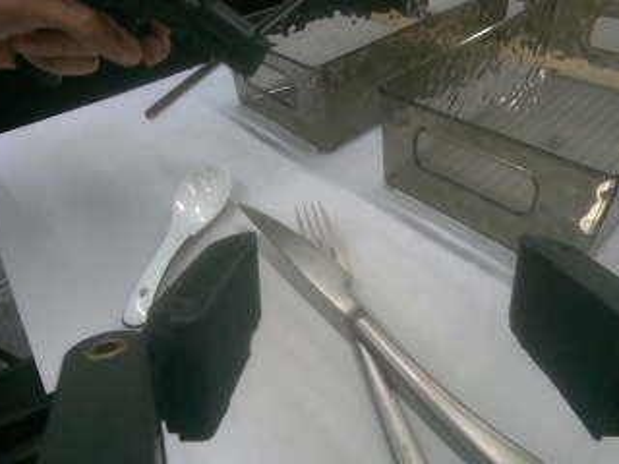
Could you estimate how far pixel (501, 312) is from the camera?
(A) 8.9 inches
(B) 5.0 inches
(C) 2.8 inches
Answer:
A
Could you estimate how far pixel (198, 28) is from the camera?
(A) 9.5 inches
(B) 18.3 inches
Answer:
A
Could you estimate how far pixel (463, 89) is from the camera?
(A) 13.2 inches
(B) 18.5 inches
(C) 26.0 inches
(D) 9.4 inches
Answer:
A
Could you estimate how far pixel (550, 395) is from the camera?
(A) 12.9 inches
(B) 7.4 inches
Answer:
B
Could you estimate how far pixel (592, 103) is from the camera?
(A) 8.2 inches
(B) 41.8 inches
(C) 14.1 inches
(D) 24.2 inches
Answer:
C
